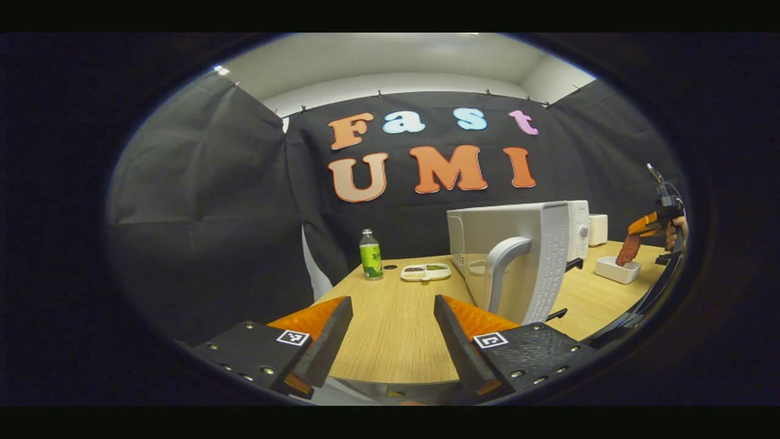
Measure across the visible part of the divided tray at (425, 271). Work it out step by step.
Physical size ≈ 16.2 cm
Edges: (400, 274), (451, 270)
Size in pixels = √((451 - 400)² + (274 - 270)²) = 51 px
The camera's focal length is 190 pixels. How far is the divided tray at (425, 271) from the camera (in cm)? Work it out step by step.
Distance from the camera = focal length × physical size / size in pixels = 190 × 16.2 / 51 = 60.4 cm
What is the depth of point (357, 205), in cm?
97.2
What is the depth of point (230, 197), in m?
0.566
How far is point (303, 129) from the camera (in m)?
1.010
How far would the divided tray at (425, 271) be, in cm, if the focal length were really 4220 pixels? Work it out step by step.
Distance from the camera = focal length × physical size / size in pixels = 4220 × 16.2 / 51 = 1340.5 cm
